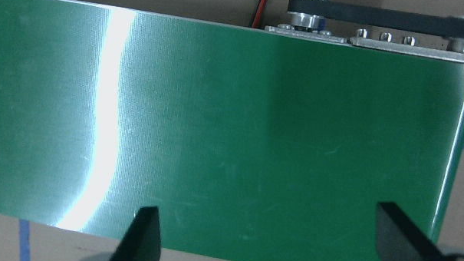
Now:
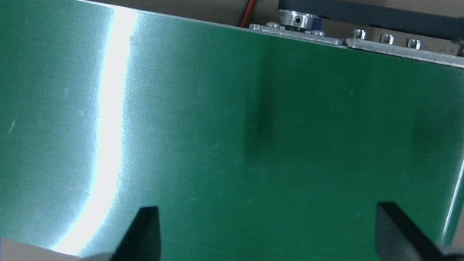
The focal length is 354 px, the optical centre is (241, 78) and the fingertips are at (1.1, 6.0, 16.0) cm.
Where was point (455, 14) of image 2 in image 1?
[444, 13]
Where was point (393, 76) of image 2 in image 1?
[392, 69]
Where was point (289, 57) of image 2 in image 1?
[298, 55]
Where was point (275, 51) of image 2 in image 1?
[285, 49]
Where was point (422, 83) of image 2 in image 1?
[417, 75]
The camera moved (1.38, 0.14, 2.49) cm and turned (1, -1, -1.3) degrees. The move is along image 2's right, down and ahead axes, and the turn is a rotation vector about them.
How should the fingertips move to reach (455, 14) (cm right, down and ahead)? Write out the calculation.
In image 1: (444, 13)
Lens distortion: small
With the camera's turn undone = (444, 13) rotated by (-1, 1, 1.3) degrees = (453, 23)
Shift in y = 23 - 14 = 9 px, too small to triangulate
Estimated depth ≈ 23.9 cm
Right of the camera = (x - centre x) × depth / focal length = (455 - 241) × 23.9 / 354 = 14.4 cm
Down from the camera = (y - centre y) × depth / focal length = (14 - 78) × 23.9 / 354 = -4.3 cm
From the fingertips = (right, down, depth) - fingertips = (14.4, -4.3, 23.9) - (1.1, 6.0, 16.0) = (13.3, -10.3, 7.9) cm
If I closed now, would that point be between the fingertips? no
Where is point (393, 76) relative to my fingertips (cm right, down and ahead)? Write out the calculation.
In image 1: (392, 69)
Lens distortion: small
With the camera's turn undone = (392, 69) rotated by (-1, 1, 1.3) degrees = (399, 79)
Shift in x = 399 - 393 = 6 px, too small to triangulate
Estimated depth ≈ 18.2 cm
Right of the camera = (x - centre x) × depth / focal length = (393 - 241) × 18.2 / 354 = 7.8 cm
Down from the camera = (y - centre y) × depth / focal length = (76 - 78) × 18.2 / 354 = -0.1 cm
From the fingertips = (right, down, depth) - fingertips = (7.8, -0.1, 18.2) - (1.1, 6.0, 16.0) = (6.7, -6.1, 2.2) cm
If I closed now, would that point be between the fingertips? no
